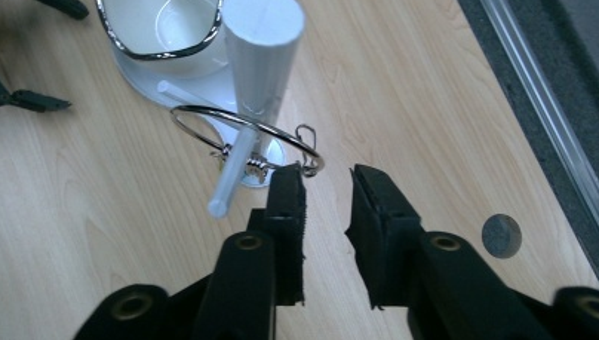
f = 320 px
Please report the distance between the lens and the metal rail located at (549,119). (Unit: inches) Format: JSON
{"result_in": 41.2}
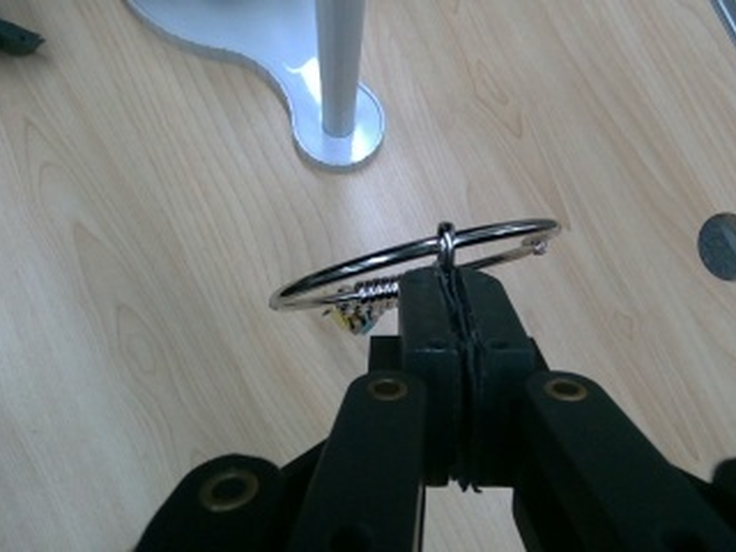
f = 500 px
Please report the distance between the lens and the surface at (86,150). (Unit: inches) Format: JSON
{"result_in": 12.4}
